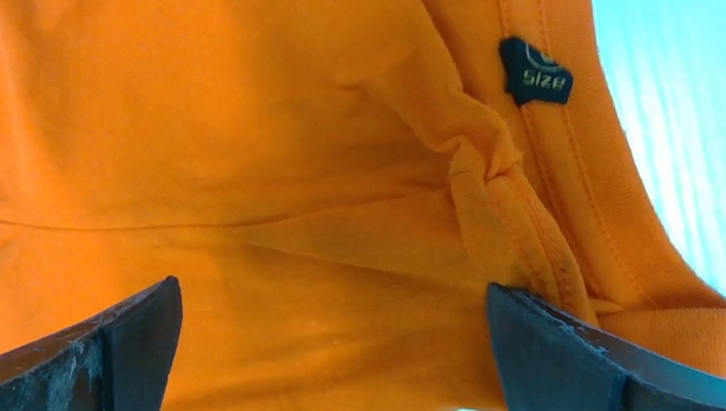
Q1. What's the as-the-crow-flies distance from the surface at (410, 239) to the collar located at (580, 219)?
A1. About 0.044 metres

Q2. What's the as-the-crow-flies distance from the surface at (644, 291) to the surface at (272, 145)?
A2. About 0.109 metres

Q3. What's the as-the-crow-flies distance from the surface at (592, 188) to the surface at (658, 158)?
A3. About 0.020 metres

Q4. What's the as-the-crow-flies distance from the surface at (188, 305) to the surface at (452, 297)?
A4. About 0.090 metres

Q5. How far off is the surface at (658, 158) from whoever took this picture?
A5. About 0.135 metres

